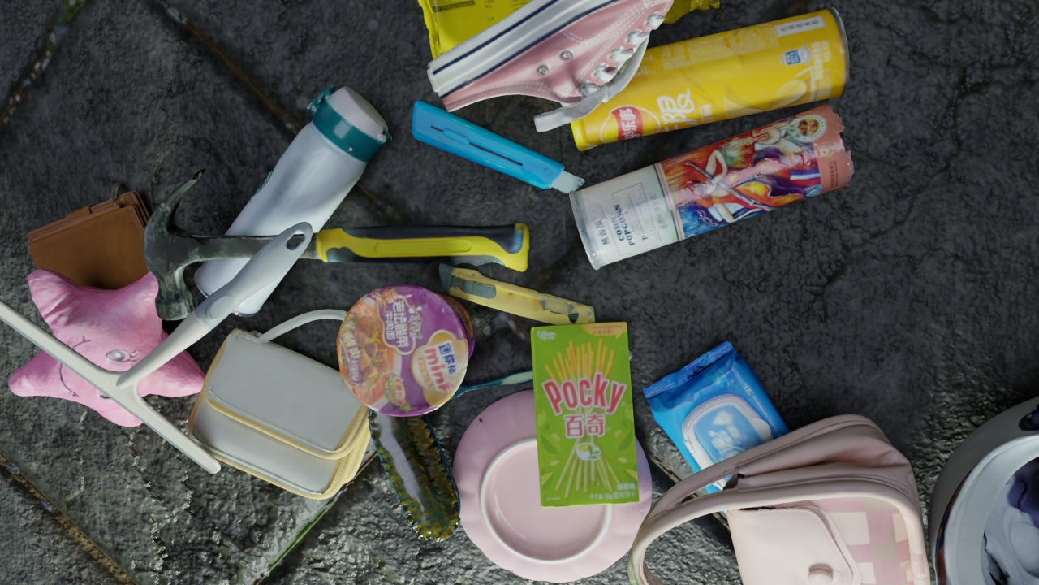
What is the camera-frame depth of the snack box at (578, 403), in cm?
65.1
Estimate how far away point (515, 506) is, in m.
0.674
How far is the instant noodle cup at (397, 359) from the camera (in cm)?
65.6
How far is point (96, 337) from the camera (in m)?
0.677
